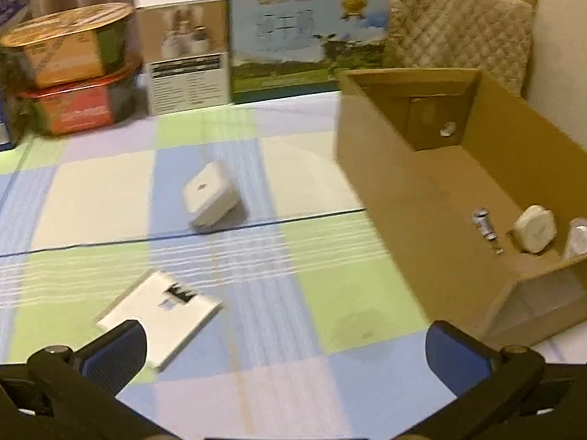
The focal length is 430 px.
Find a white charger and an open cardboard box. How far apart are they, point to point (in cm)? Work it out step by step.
White charger: pixel (212, 198), depth ~ 43.8 cm
Open cardboard box: pixel (412, 178), depth ~ 35.9 cm
Gap in the image plane ~ 18.7 cm
Depth gap = 43.8 - 35.9 = 7.9 cm
Total distance = sqrt(gap in the image plane**2 + depth gap**2) = sqrt(18.7**2 + 7.9**2) = 20.3 cm
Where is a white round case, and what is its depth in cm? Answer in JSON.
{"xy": [535, 230], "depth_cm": 42.3}
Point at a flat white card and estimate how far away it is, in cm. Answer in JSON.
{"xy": [163, 316], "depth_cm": 37.7}
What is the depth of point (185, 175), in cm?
53.3
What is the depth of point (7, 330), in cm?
34.6
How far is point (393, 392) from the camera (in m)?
0.325
